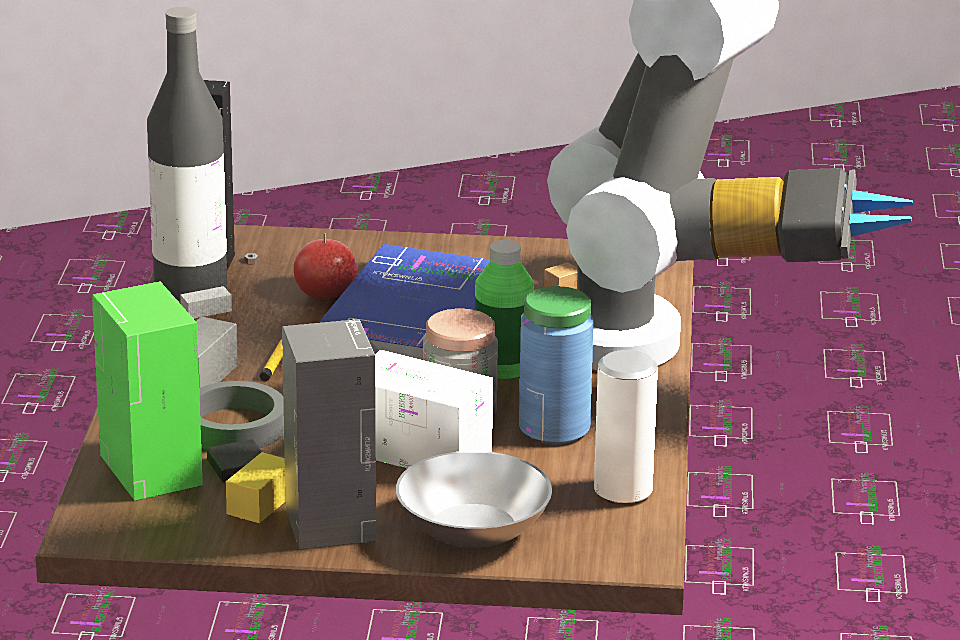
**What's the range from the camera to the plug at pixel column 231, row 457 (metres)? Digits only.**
2.7

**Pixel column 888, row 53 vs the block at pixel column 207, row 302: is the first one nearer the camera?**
no

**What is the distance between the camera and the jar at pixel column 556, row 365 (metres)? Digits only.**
2.7

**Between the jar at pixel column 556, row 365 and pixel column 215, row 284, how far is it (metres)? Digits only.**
0.5

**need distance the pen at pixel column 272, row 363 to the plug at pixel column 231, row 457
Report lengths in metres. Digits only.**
0.2

